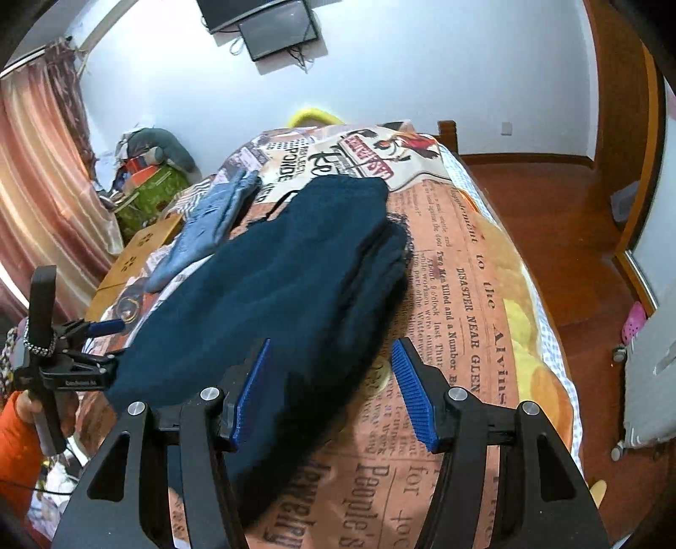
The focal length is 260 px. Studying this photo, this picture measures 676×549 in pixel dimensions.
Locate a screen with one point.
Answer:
(270, 25)

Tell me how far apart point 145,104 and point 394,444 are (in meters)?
2.154

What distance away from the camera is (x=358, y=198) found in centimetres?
27.5

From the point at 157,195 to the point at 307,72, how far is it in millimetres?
1190

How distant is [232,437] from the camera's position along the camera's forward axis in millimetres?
60

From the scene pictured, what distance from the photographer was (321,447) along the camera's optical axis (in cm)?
16.6

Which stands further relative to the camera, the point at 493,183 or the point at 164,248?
the point at 493,183

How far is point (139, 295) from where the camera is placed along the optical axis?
47.9 cm

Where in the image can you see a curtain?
[33,168]

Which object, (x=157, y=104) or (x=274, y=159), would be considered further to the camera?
(x=157, y=104)

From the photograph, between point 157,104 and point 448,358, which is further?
point 157,104

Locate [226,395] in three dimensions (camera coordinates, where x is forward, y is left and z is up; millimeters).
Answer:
(75, 34, -38)

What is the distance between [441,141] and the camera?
2.668ft

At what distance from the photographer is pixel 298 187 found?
49.5 cm

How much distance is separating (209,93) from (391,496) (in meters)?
1.858

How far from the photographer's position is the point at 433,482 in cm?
14.3

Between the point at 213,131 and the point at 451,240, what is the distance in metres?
1.689

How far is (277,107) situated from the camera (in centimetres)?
128.6

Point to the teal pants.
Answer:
[295, 275]

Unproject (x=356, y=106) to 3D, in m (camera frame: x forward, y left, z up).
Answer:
(1.264, -0.153, 0.999)
